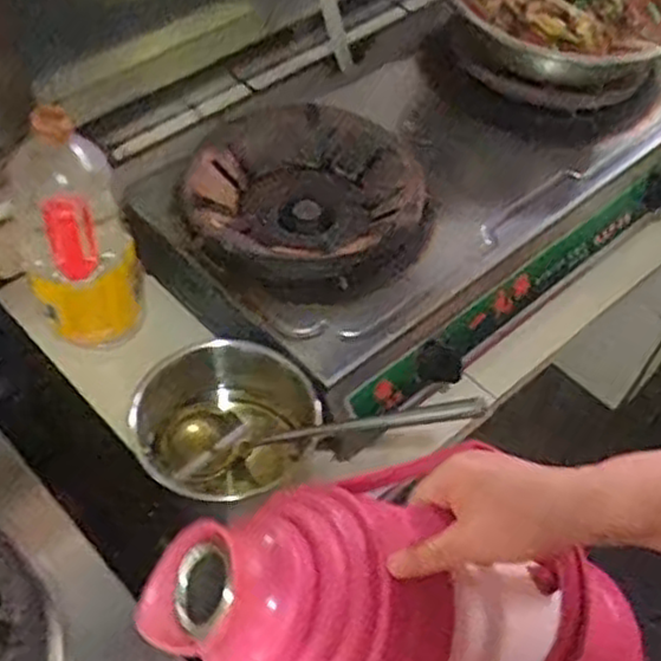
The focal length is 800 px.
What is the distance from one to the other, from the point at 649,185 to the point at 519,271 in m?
0.260

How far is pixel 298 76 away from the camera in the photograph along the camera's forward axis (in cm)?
111.0

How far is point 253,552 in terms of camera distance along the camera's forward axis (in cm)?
44.6

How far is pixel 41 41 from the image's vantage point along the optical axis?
112.6cm

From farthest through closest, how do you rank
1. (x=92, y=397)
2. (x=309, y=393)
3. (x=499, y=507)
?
(x=92, y=397) → (x=309, y=393) → (x=499, y=507)

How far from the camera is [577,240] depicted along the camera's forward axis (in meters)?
1.020

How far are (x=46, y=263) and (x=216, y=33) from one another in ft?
1.432

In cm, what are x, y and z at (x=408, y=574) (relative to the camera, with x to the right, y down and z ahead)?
(4.4, 13.9, 44.5)

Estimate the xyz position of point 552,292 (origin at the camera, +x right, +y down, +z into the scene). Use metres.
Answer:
(0.273, -0.044, 1.000)

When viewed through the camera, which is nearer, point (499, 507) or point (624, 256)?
point (499, 507)

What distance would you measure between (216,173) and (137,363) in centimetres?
23.3

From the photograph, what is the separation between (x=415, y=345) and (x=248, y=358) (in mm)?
174

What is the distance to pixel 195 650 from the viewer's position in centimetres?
43.9

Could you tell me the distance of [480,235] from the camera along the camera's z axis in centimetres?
92.2

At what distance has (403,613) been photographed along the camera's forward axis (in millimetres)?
444

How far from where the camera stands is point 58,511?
77.1cm

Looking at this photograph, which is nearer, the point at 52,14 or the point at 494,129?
the point at 494,129

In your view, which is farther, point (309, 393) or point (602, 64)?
point (602, 64)

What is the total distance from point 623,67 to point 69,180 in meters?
0.637

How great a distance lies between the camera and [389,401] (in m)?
0.856

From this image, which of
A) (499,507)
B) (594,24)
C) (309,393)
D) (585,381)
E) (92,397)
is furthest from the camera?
(585,381)

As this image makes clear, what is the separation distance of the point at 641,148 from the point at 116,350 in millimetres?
703

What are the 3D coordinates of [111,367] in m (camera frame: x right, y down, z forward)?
(-0.252, 0.044, 0.923)
